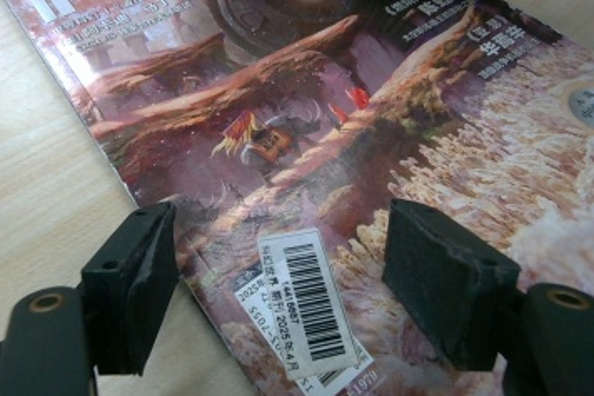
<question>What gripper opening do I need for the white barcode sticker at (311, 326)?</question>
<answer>0.7 inches</answer>
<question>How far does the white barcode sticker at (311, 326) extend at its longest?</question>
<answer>1.5 inches</answer>
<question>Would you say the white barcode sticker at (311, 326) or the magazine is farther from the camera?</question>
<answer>The magazine</answer>
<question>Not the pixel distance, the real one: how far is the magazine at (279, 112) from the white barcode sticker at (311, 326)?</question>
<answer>2.9 inches</answer>
